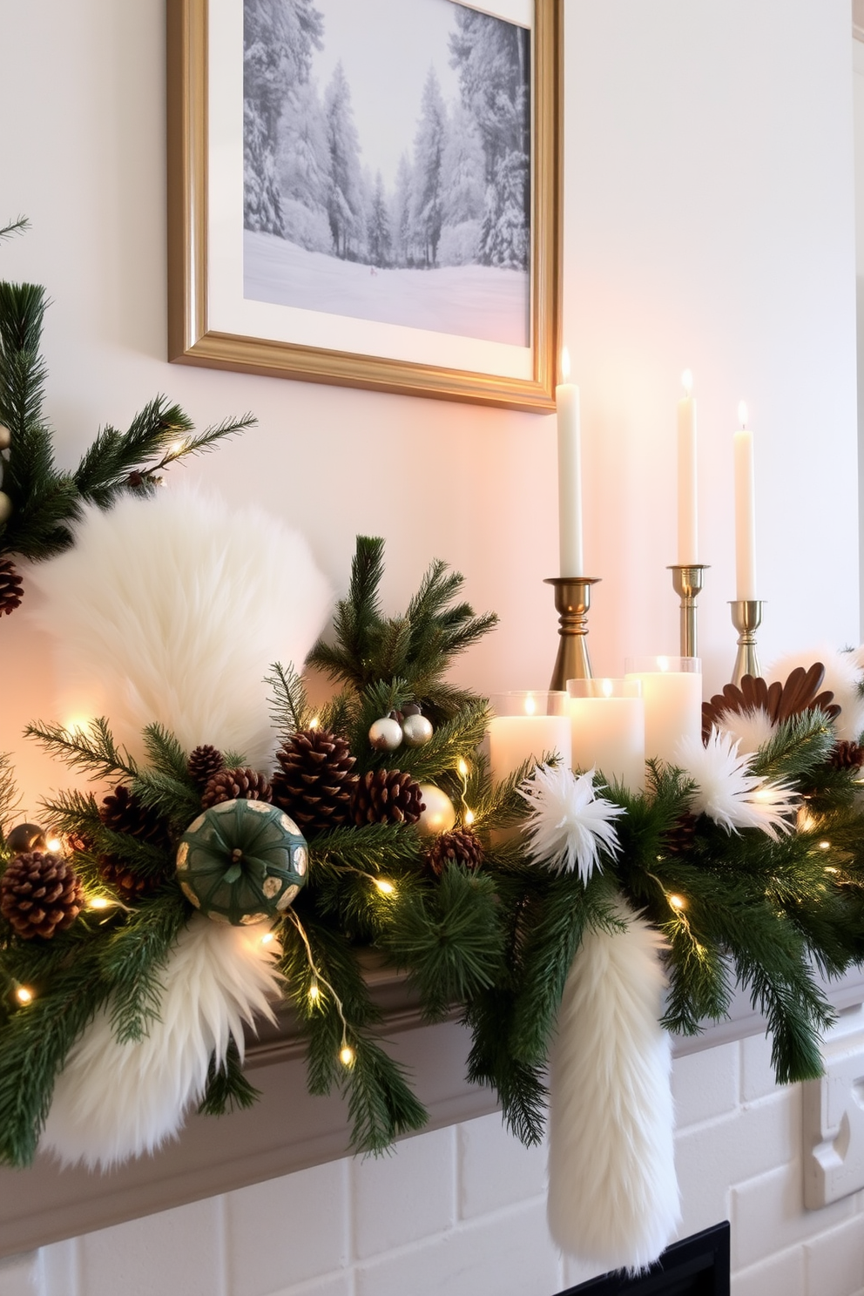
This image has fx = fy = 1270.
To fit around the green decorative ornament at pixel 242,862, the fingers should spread 9.4 cm.
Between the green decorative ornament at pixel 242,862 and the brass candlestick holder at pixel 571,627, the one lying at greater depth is the brass candlestick holder.
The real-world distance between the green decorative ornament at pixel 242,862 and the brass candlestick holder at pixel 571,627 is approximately 48.2 cm.
